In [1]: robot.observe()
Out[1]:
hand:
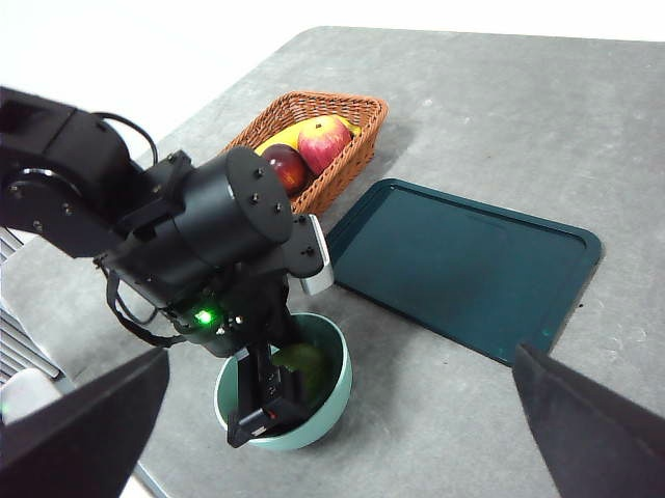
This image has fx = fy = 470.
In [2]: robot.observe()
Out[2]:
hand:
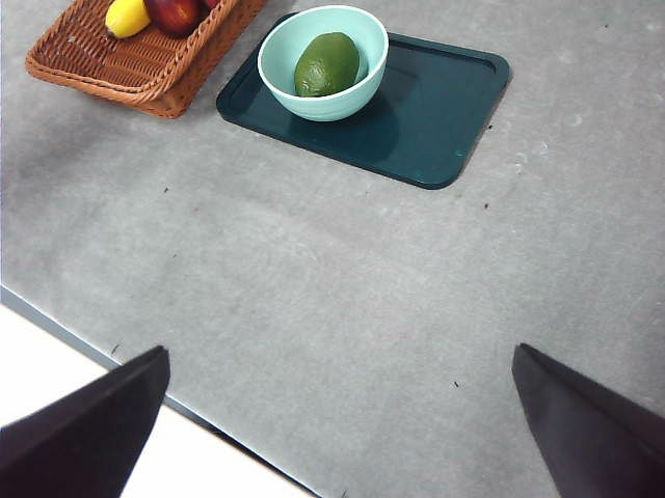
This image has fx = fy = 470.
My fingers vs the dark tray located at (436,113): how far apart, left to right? right: 9.1cm
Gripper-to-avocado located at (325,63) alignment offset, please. left: 1.4cm / up: 7.4cm
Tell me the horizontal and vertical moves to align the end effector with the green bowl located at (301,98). left: 3.4cm / up: 4.6cm
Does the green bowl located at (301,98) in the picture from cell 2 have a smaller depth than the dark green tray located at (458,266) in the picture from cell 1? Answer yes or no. yes
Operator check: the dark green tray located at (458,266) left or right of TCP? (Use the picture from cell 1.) right
